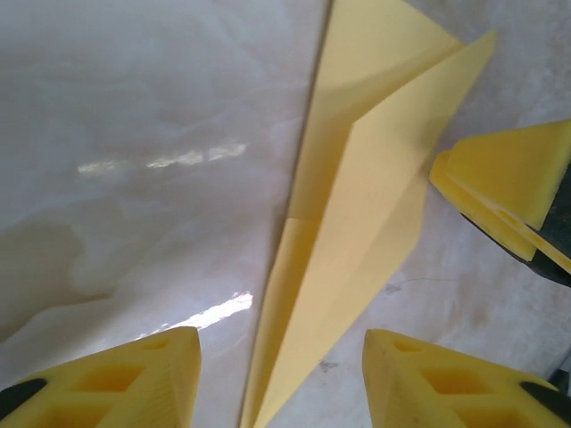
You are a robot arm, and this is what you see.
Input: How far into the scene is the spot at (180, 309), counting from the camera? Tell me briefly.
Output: It's about 11.6 cm away.
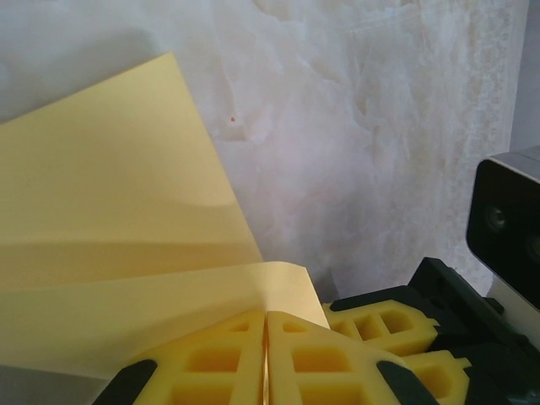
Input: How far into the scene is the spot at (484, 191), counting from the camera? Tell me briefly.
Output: It's about 10.8 cm away.
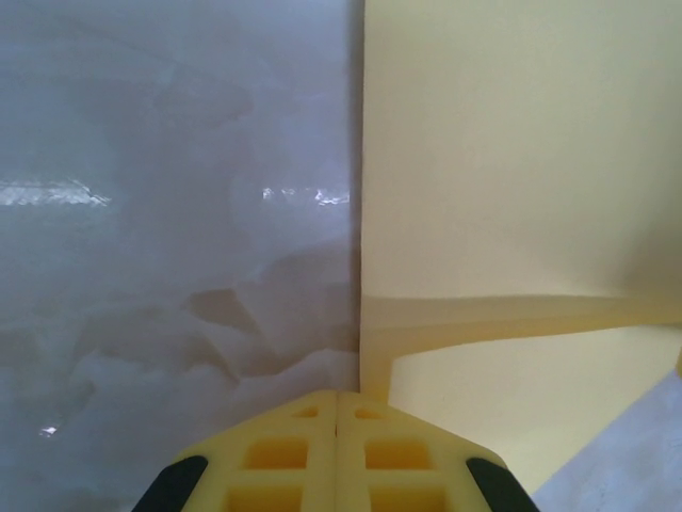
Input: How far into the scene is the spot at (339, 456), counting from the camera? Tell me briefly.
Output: It's about 6.5 cm away.
